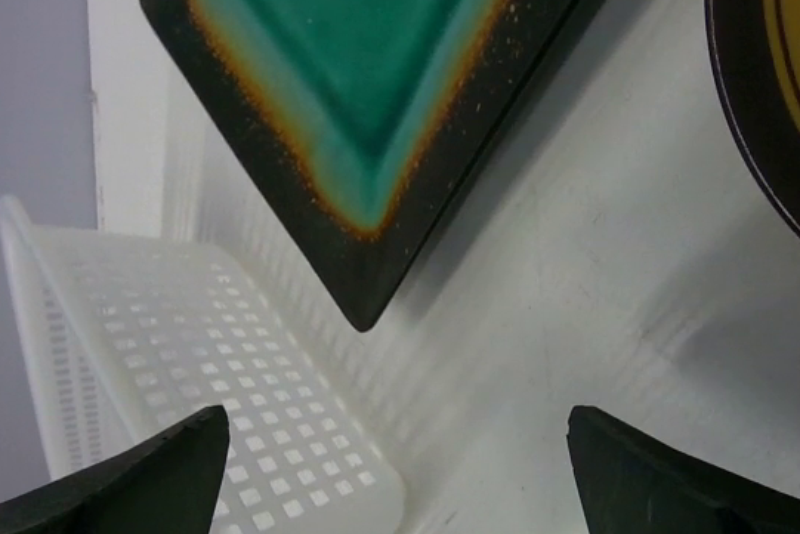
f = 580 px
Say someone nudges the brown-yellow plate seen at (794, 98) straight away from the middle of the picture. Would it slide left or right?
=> right
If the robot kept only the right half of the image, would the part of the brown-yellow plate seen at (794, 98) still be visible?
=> yes
